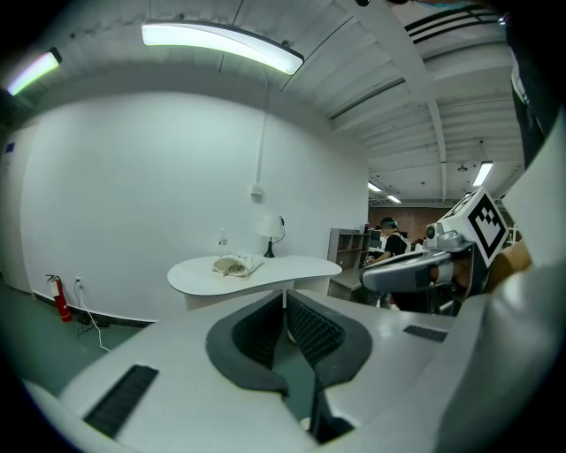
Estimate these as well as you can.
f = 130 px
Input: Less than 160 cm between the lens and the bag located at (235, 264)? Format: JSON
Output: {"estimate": true}
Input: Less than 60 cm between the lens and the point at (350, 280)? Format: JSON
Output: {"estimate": false}
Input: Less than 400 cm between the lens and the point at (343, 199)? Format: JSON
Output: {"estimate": true}
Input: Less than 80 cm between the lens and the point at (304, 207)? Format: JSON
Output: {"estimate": false}
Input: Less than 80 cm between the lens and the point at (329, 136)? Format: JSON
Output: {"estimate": false}
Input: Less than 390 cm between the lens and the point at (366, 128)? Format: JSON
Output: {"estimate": true}
